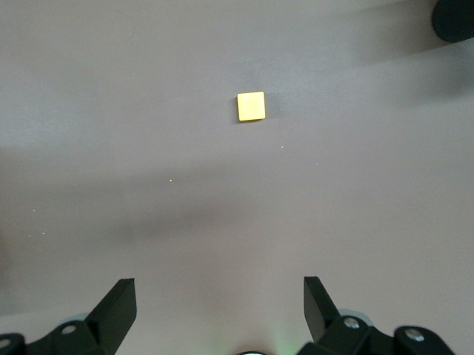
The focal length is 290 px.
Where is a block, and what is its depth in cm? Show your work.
Pixel: (251, 106)
Edge pixels: (237, 108), (265, 105)
Size in pixels = √((265 − 237)² + (108 − 105)²) = 28 px
Real size ≈ 5.5 cm
Distance = focal length × real size ÷ size in pixels = 290 × 5.5 ÷ 28 = 57.0 cm
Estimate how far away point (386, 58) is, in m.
0.561
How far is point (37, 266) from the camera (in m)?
0.653
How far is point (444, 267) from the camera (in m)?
0.647
